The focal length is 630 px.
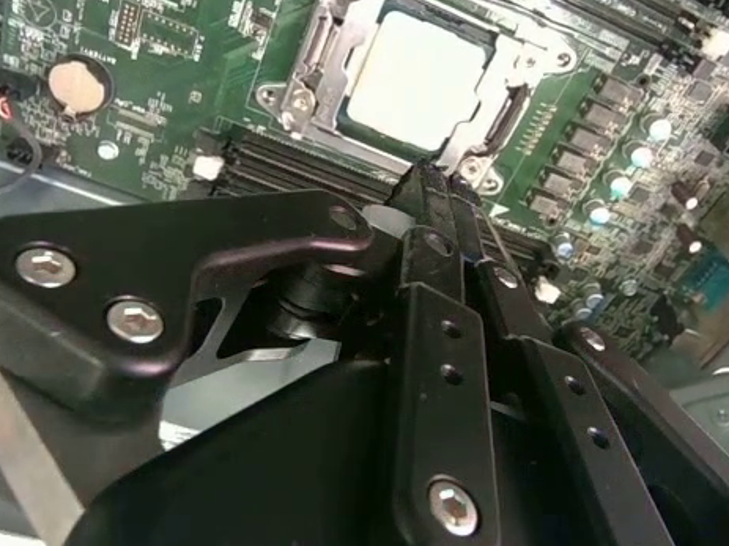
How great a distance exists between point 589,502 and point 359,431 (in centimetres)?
2.8

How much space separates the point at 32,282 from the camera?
6.9 centimetres

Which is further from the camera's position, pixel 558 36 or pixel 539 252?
pixel 539 252

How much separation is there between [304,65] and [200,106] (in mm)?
45

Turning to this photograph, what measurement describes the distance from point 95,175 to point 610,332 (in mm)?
238

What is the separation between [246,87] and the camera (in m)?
0.23

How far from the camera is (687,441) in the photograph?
98 mm

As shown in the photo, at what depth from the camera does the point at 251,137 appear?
0.786ft

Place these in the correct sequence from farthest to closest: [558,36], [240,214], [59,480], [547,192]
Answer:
[547,192] → [558,36] → [240,214] → [59,480]

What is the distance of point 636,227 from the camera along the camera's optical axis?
0.26 meters

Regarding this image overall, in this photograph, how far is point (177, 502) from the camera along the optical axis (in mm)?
59

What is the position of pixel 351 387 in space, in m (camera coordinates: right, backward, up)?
(-0.002, -0.083, -0.015)

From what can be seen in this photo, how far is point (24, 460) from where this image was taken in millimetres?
69

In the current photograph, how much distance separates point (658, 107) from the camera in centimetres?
22.8

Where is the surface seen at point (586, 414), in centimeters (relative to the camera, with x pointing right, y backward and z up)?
(3.1, -8.7, -2.0)

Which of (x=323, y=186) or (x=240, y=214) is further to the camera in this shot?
(x=323, y=186)

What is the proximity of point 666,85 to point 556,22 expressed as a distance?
0.165ft

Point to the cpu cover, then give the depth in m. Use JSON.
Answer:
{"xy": [317, 46], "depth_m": 0.214}
